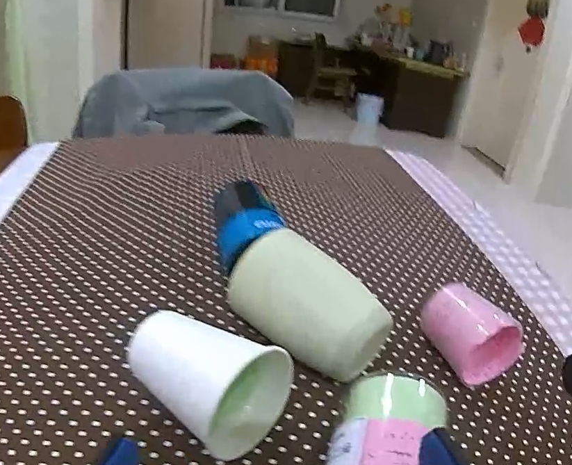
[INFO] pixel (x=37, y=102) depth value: 199.9cm.
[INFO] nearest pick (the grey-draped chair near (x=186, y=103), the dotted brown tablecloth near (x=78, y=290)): The dotted brown tablecloth.
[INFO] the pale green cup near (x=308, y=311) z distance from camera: 27.8cm.
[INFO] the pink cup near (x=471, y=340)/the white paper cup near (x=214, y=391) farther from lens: The pink cup.
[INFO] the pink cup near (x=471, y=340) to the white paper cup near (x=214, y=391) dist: 19.6cm.
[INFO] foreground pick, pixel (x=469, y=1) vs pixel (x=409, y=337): Pixel (x=409, y=337).
